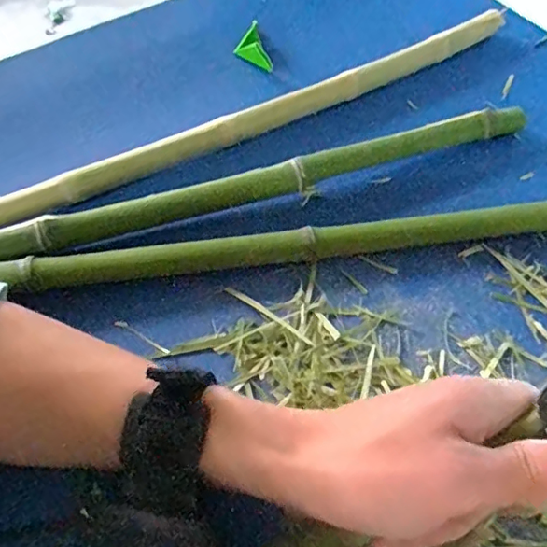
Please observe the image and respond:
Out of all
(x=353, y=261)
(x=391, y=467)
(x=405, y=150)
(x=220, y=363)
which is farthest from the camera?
(x=405, y=150)

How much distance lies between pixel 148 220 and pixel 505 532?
28.0 centimetres

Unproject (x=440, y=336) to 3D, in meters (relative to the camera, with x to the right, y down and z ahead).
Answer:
(0.105, 0.040, 0.334)

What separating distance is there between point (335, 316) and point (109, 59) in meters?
0.301

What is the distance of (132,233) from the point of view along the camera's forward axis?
1.188 ft

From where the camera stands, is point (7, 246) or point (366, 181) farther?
point (366, 181)

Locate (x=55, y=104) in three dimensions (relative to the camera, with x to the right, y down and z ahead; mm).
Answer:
(-181, -141, 440)

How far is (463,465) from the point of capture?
0.213 meters

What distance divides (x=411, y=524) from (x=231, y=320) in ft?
0.537

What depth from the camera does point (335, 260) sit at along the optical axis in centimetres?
36.0

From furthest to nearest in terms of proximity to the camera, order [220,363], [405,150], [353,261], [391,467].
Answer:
[405,150], [353,261], [220,363], [391,467]

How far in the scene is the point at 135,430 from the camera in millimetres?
237

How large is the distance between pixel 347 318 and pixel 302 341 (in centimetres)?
3.4

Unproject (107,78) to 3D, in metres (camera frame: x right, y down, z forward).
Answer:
(-0.143, -0.168, 0.460)

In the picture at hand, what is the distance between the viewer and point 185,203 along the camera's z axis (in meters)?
0.367

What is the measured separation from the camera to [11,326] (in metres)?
0.254

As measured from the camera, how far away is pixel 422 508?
0.215 m

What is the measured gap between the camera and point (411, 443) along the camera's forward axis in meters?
0.218

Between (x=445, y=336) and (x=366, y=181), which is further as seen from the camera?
(x=366, y=181)

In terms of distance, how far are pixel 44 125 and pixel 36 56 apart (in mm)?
58

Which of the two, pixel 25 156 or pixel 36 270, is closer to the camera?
pixel 36 270

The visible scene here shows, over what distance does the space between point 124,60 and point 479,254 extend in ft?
1.082

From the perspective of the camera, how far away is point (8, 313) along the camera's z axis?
260mm
